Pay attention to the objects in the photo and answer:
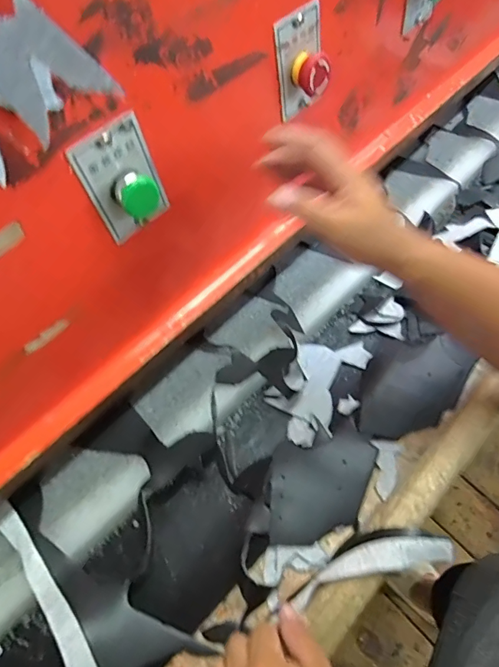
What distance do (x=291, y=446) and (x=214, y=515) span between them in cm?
10.8

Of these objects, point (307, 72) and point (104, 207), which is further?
point (307, 72)

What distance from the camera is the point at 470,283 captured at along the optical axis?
36.5 centimetres

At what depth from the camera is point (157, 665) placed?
1.323 ft

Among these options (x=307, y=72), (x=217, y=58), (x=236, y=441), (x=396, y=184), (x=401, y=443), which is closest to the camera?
(x=217, y=58)

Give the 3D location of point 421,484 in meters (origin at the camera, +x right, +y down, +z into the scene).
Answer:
(0.166, 0.146, 0.414)

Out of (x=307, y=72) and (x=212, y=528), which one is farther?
(x=212, y=528)

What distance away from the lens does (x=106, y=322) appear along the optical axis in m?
0.541

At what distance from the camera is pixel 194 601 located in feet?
1.414

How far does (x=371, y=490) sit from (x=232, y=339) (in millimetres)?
236

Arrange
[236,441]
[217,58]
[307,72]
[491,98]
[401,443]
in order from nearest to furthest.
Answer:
[217,58]
[307,72]
[401,443]
[236,441]
[491,98]

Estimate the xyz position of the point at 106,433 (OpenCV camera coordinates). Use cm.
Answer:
(-15.5, 11.2, 51.5)

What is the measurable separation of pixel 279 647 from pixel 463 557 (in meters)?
1.043

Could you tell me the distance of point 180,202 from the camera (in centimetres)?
52.2

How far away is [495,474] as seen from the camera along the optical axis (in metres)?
1.224

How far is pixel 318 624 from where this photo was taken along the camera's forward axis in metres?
0.363

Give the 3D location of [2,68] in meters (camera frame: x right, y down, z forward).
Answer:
(-0.134, -0.145, 0.268)

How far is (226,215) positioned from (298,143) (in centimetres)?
19.2

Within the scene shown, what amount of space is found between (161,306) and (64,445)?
187 mm

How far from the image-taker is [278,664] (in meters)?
0.327

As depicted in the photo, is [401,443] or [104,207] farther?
[401,443]

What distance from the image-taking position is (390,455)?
1.524 ft

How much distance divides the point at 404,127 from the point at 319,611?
0.615 meters
